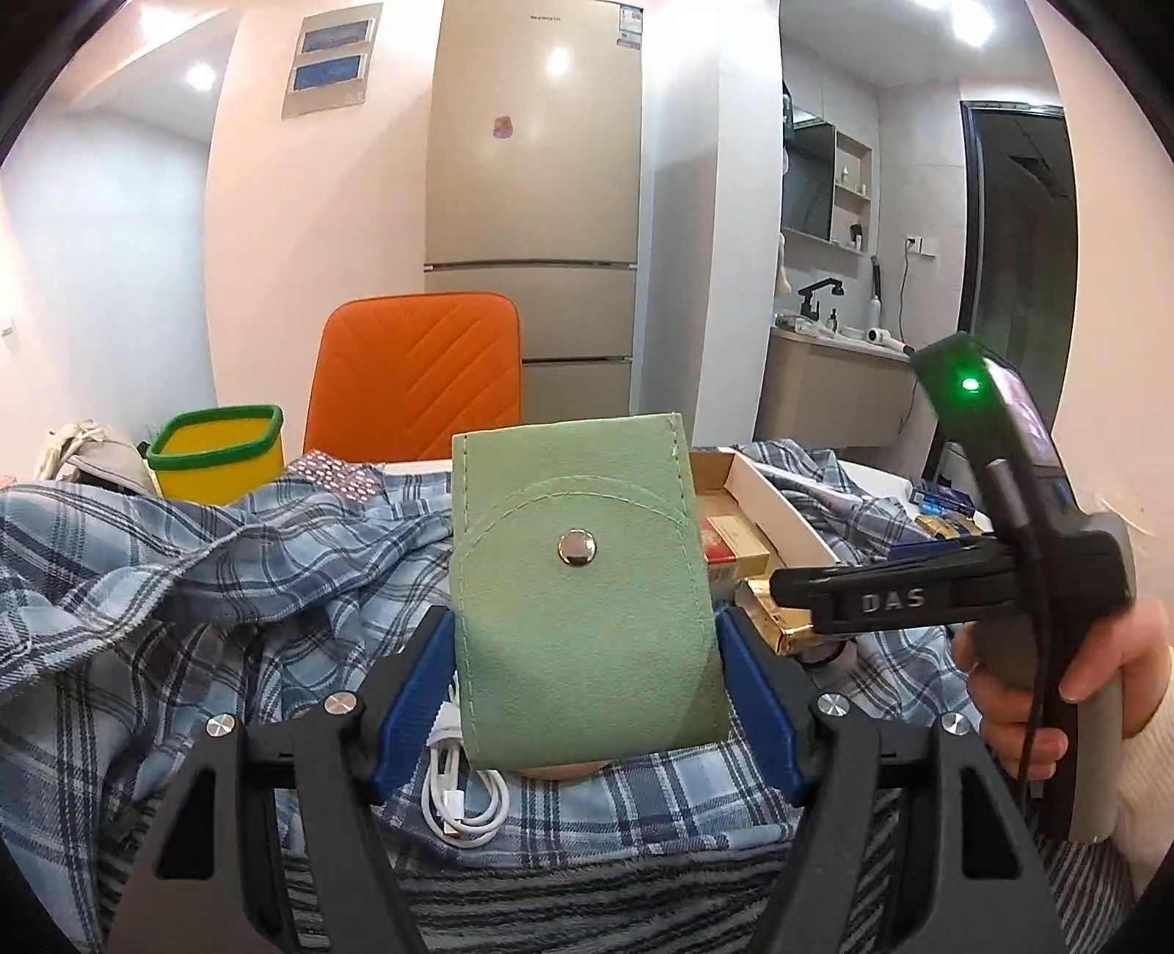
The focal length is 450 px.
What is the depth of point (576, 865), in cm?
11.7
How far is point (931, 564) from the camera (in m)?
0.120
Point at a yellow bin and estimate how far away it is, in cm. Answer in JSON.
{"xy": [213, 455], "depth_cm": 27.9}
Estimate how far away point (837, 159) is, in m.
1.365
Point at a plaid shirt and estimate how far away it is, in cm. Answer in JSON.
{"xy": [246, 574], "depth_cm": 19.1}
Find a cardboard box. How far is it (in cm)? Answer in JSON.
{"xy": [727, 485], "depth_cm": 43.7}
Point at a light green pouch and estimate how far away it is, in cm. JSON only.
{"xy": [596, 660], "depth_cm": 10.8}
